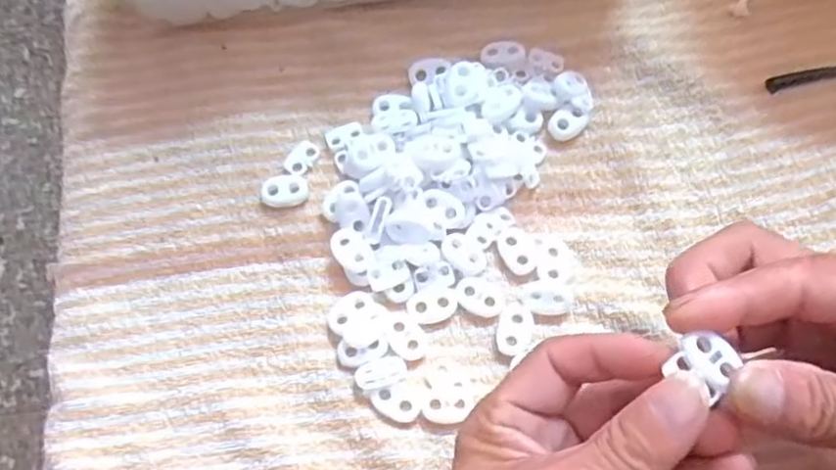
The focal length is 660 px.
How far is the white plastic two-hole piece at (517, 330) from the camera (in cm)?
29.4
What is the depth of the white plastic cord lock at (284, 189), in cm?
32.1
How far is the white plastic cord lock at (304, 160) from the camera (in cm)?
32.7
